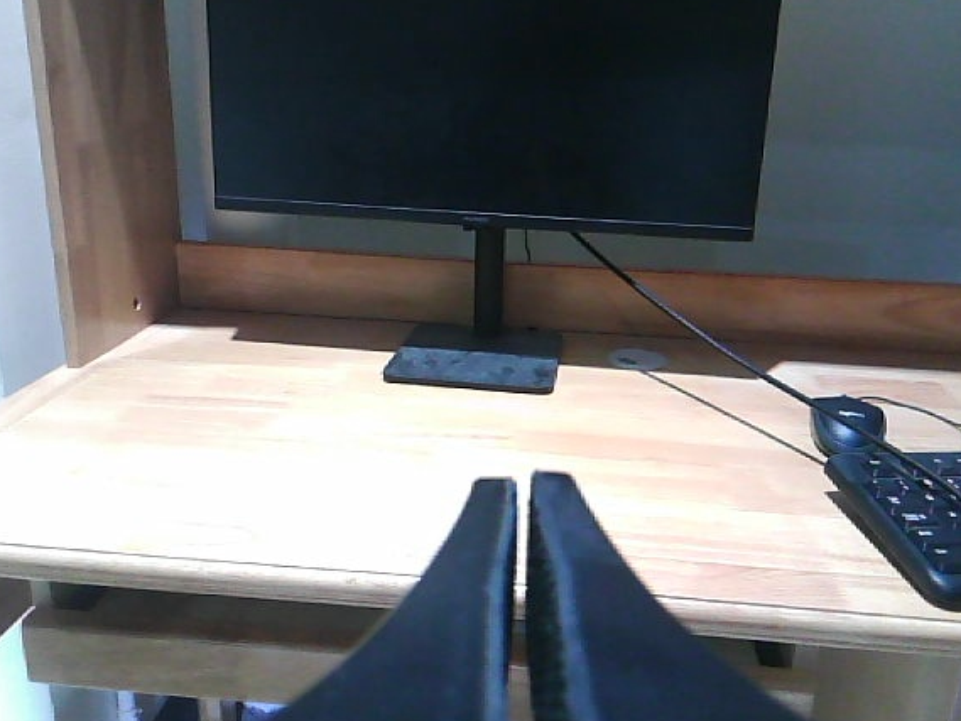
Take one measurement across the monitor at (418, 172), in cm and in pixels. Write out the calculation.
Real size: about 53.1 cm
Opposite edges: (215, 172), (759, 172)
Size in the image = 759 - 215 = 544 px
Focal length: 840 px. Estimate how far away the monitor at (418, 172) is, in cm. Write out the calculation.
Depth = focal length * real size / size in the image = 840 * 53.1 / 544 = 82.0 cm
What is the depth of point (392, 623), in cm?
8.0
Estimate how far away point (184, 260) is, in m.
1.011
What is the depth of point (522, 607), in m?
0.336
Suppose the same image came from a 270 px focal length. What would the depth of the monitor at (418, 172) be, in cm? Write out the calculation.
Depth = focal length * real size / size in the image = 270 * 53.1 / 544 = 26.4 cm
